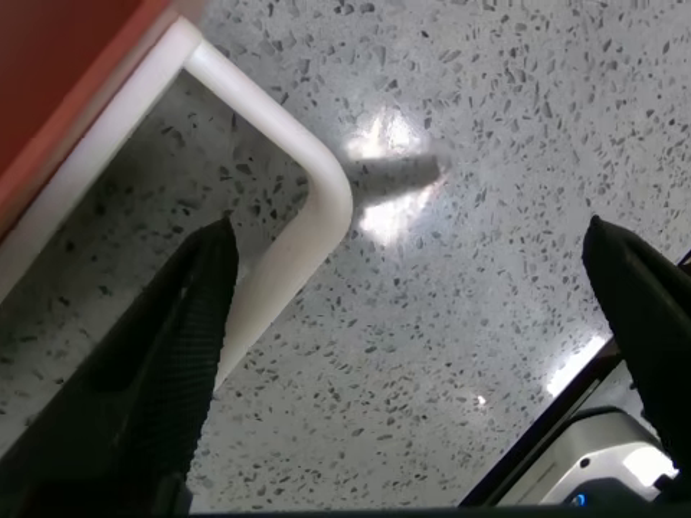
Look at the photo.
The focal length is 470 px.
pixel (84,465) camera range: 65 millimeters
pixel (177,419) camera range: 87 millimeters
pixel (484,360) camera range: 192 millimeters
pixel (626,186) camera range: 179 millimeters
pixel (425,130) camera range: 148 millimeters
